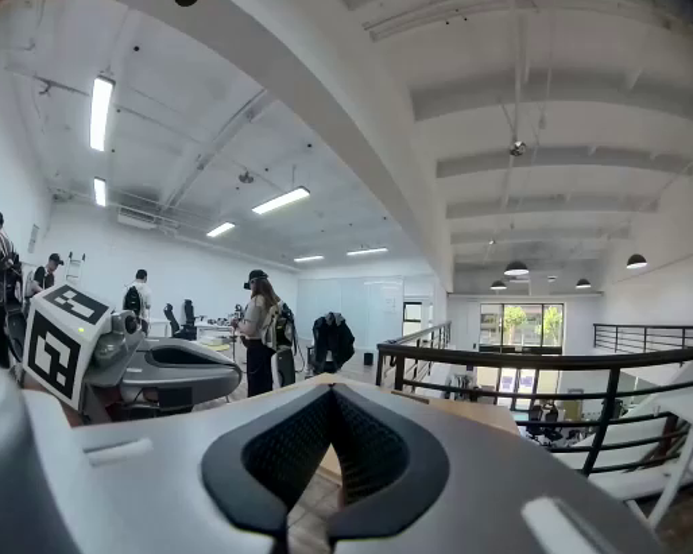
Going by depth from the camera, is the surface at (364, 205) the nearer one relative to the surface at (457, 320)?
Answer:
yes
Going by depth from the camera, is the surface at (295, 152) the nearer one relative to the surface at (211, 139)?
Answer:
no
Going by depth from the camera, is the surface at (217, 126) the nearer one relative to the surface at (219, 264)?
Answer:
yes
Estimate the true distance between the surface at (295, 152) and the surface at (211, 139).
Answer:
About 1.02 m.
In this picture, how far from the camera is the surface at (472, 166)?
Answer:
It's roughly 2.32 m from the lens.
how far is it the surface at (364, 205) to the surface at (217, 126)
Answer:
Estimated: 2.57 m.
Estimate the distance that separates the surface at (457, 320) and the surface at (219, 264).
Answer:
Close to 6.54 m.
